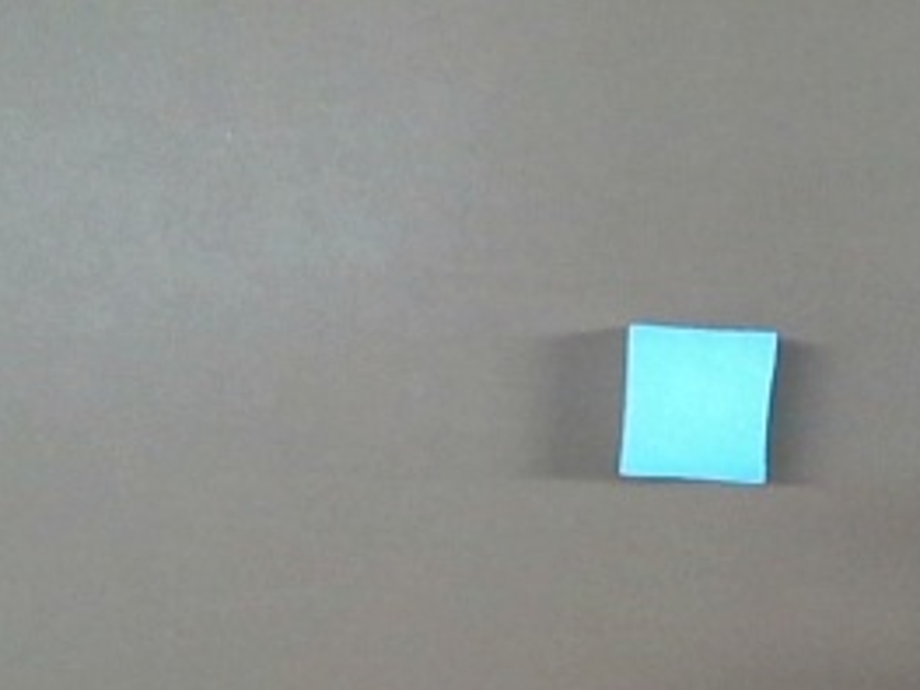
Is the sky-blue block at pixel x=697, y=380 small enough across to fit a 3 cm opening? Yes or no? No.
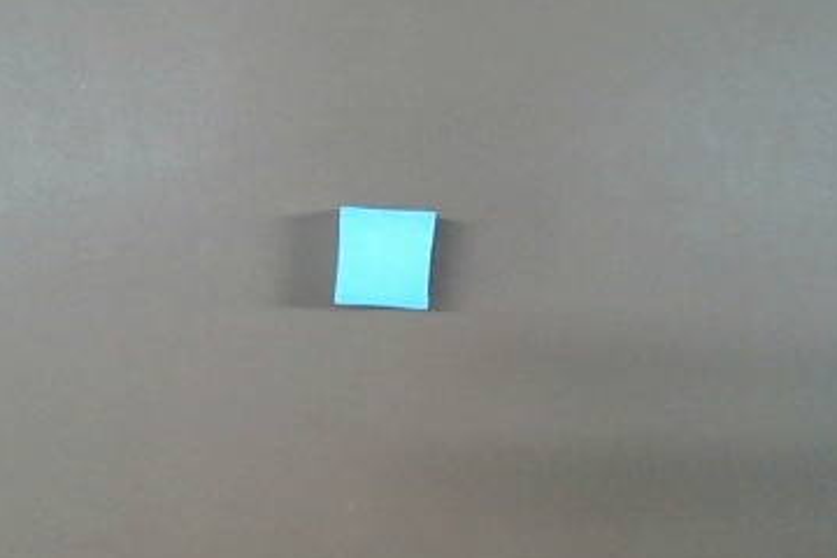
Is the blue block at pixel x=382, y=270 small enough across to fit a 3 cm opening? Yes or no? No.
